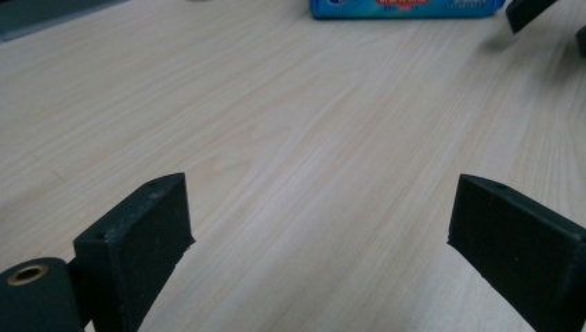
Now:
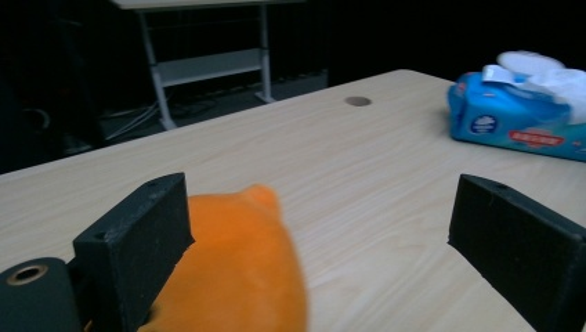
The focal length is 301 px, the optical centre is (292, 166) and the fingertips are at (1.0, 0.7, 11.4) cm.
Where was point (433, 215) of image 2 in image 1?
[272, 117]
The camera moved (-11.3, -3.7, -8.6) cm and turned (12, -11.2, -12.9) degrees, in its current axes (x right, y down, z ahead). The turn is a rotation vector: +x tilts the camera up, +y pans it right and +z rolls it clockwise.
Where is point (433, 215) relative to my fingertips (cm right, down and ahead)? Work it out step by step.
Match in image 1: (272, 117)
Lens distortion: small
Without the rotation = (272, 117) rotated by (-12, 11.2, 12.9) degrees = (335, 183)
Parallax in x = 335 − 433 = -98 px
Pixels from centre = 335 − 292 = 43 px
Depth = (focal length × move right − pixels from centre × move ahead) / parallax = (301 × (-11.3) − 43 × (-8.6)) / (-98) = (-3401.3 − (-369.8)) / (-98) = -3031.5 / (-98) = 30.9 cm
Right of the camera = (x − centre x) × depth / focal length = (433 − 292) × 30.9 / 301 = 14.5 cm
Down from the camera = (y − centre y) × depth / focal length = (215 − 166) × 30.9 / 301 = 5.0 cm
Offset = (right, down, depth) − fingertips = (14.5, 5.0, 30.9) − (1.0, 0.7, 11.4) = (13.5, 4.3, 19.5) cm
Between the fingers? no
